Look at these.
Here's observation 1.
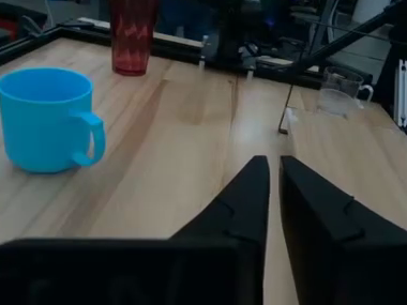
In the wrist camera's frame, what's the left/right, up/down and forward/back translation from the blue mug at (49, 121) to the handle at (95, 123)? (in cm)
right: 4.0; down: 0.2; forward: 1.1
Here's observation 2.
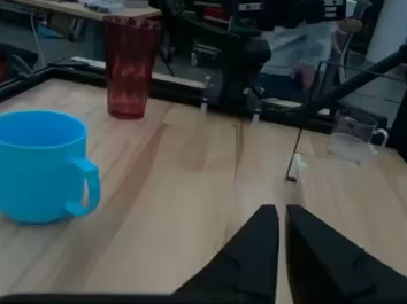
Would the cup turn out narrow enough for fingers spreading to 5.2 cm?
Nope
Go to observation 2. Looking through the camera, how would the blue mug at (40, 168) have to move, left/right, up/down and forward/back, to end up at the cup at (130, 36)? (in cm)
right: 0.2; up: 20.1; forward: 24.2
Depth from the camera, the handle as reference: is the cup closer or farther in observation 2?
farther
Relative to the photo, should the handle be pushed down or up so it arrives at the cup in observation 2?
up
